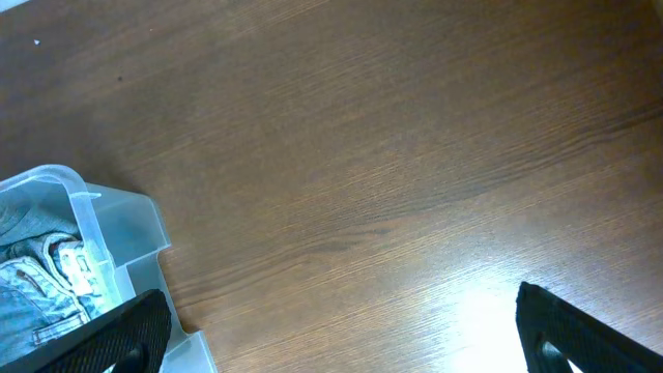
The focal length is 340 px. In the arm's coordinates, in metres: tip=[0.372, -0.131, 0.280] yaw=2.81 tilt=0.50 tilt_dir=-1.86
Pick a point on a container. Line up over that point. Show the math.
Container: at (116, 216)
Spot straight below the gripper: (335, 233)
Gap right in the image ≈ -0.194 m
Gap up in the image ≈ 0.020 m
Image right, in the arm's axes = (cos(yaw), sin(yaw)) = (cos(2.81), sin(2.81)) = (-0.946, 0.326)
Image up, in the arm's axes = (-sin(yaw), cos(yaw)) = (-0.326, -0.946)
Move = gap right × image right + gap up × image up = -0.194 × (-0.946, 0.326) + 0.020 × (-0.326, -0.946) = (0.177, -0.082) m
New position = tip + move = (0.372, -0.131) + (0.177, -0.082) = (0.549, -0.213) m
Length of the move = √(0.177² + (-0.082)²) = 0.195 m
Already lined up (within 0.02 m)? 0.195 ≥ 0.02, so no
